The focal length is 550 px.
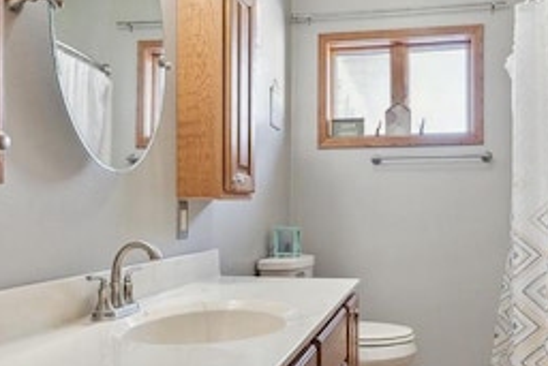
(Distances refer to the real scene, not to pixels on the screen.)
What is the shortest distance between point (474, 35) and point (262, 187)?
4.80ft

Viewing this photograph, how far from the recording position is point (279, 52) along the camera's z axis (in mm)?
3085

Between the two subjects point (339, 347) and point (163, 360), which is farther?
point (339, 347)

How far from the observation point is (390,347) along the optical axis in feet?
7.84

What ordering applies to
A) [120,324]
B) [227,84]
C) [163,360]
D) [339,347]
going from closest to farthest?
[163,360], [120,324], [339,347], [227,84]

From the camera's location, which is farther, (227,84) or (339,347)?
(227,84)

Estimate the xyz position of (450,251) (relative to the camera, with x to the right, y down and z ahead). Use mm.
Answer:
(999, 386, 2977)

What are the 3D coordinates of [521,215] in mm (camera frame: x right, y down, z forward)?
(1081, 141, 2285)

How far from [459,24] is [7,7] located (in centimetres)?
248

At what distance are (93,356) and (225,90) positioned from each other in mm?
1125

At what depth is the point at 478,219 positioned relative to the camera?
9.63 feet

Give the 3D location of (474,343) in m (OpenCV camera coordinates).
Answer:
(1.12, 0.89, 2.91)

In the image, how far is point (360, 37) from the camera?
3209 mm

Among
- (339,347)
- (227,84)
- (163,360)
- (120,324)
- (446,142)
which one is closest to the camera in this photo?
(163,360)

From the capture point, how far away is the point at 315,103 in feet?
10.7

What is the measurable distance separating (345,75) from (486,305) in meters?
1.55

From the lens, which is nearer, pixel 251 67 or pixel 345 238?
pixel 251 67

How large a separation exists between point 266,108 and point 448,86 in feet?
3.58

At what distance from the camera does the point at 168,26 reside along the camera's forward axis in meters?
1.84

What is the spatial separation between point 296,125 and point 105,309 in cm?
215

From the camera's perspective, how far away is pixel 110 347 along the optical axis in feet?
3.42

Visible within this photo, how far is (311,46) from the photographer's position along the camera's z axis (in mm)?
3295

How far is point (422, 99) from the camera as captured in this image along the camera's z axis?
3.14 meters
